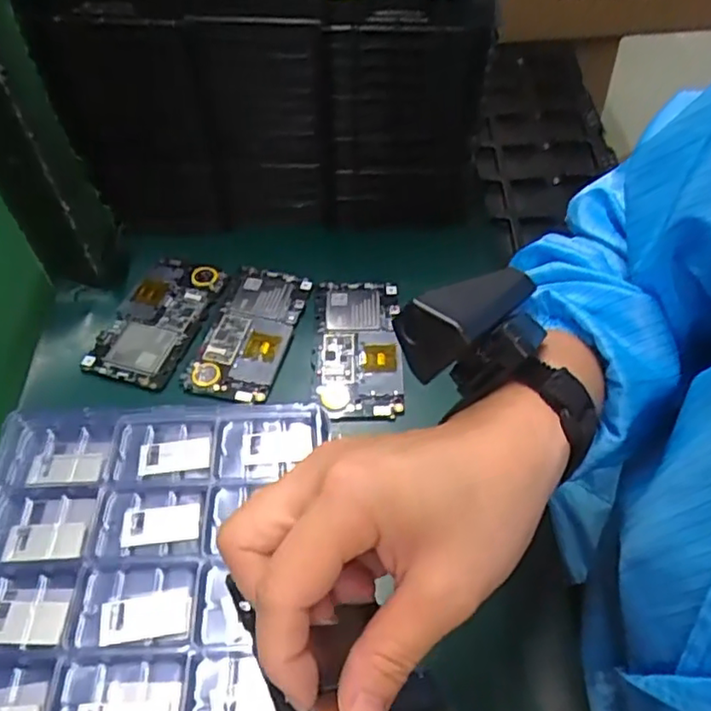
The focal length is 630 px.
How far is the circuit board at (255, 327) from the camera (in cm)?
47.9
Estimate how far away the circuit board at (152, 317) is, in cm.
48.6
